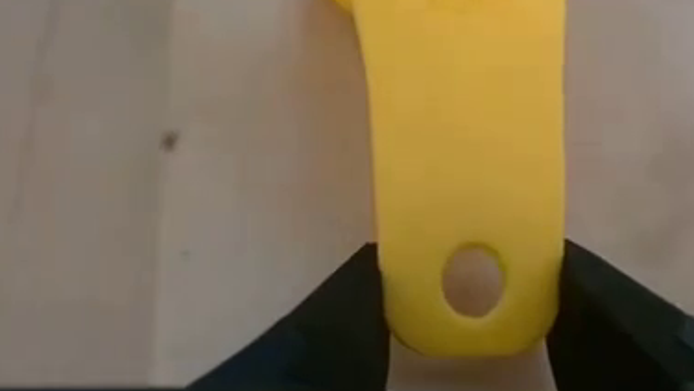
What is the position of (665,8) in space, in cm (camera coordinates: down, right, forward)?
(-5.0, 8.5, 14.9)

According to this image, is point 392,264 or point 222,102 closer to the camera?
point 392,264

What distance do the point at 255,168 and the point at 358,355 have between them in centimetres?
5.4

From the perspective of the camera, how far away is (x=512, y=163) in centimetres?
9.4

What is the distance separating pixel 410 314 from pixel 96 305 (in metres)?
0.06

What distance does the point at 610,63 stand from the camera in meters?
0.14

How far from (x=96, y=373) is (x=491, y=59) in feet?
0.28

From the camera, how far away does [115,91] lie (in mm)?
129

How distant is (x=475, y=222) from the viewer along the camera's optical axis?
9.3 cm

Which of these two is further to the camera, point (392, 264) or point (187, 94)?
point (187, 94)

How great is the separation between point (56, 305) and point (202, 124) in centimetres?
4.3

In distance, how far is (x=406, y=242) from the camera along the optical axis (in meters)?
0.09

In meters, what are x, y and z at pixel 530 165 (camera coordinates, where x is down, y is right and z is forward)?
(-0.005, 0.030, 0.095)

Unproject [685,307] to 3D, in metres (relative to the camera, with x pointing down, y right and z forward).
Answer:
(0.022, 0.067, 0.113)

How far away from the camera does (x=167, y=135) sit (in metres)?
0.12

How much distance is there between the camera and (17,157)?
121 millimetres

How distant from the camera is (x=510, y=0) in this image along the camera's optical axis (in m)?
0.10

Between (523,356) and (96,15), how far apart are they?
0.12 meters

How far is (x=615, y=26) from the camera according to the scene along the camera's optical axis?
14.5 centimetres

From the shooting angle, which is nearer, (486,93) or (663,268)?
(486,93)

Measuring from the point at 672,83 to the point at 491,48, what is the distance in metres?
0.07
